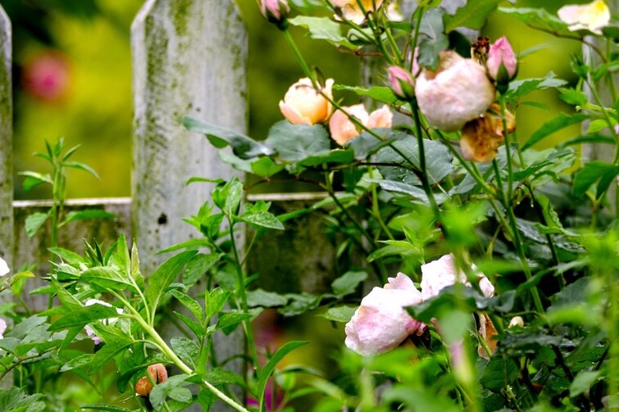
Work out how far the green leaf located at (227, 138) is from the camera's viewpoint. In meters, please. No need to be exact. Leave out the unit.
Answer: 1.0
Find the distance between the flower cluster located at (393, 301) and the camera. In meters, please. No need to be exact. Leave out the unit.
Answer: 0.9
How much distance separates the camera from point (200, 52) (meters)? No need to be exact. Leave out the unit.
Answer: 1.4
Along the viewing direction, how far away is point (266, 271) (meters)? No need to be exact. Leave out the unit.
Answer: 1.4
If you measured straight from point (266, 271) to the green leaf located at (227, 138) with a ruler, what would you get (meters)? No need to be exact. Leave out the unit.
Answer: 0.5
How far away from the viewer does point (225, 56) sit (meters)? No need to be exact. Leave out the unit.
Answer: 1.4
The flower cluster located at (393, 301) and point (200, 52): distance (meters)? No need to be exact. Leave out the unit.
Answer: 0.6
Next, the distance between point (225, 56) and point (263, 244). In meters, please. No need to be exact. Leave out the unit.
Answer: 0.2
